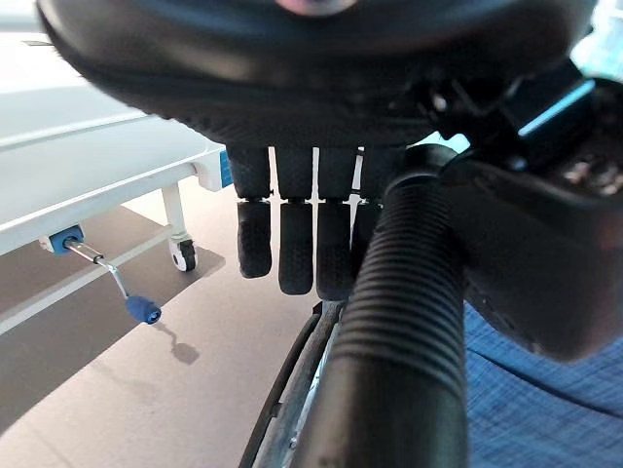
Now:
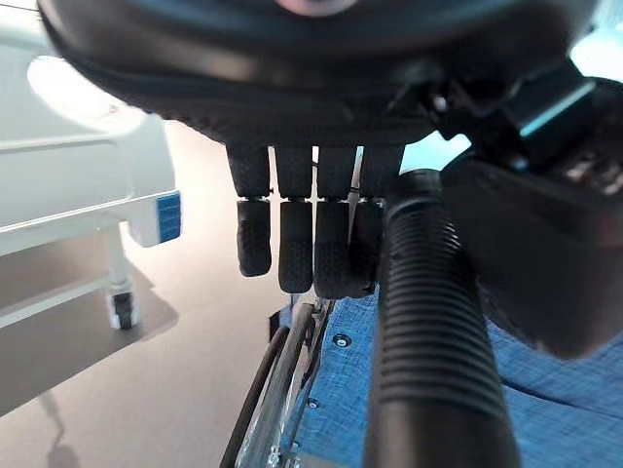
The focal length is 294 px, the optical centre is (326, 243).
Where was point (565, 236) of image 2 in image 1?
on the gripper
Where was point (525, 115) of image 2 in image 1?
on the gripper
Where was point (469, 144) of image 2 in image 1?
on the gripper
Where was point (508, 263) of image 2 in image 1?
on the gripper
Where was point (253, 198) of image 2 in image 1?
on the gripper
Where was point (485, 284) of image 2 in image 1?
on the gripper
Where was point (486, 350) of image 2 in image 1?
on the gripper
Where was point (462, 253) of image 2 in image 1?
on the gripper
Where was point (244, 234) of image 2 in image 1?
on the gripper
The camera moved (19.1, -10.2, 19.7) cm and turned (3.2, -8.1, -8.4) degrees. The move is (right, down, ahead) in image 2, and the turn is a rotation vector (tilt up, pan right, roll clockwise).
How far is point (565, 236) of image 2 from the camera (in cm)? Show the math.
In image 1: it moves with the camera, so can't triangulate
Depth ≈ 4.9 cm
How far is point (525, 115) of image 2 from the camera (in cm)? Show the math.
In image 1: it moves with the camera, so can't triangulate
Depth ≈ 5.1 cm
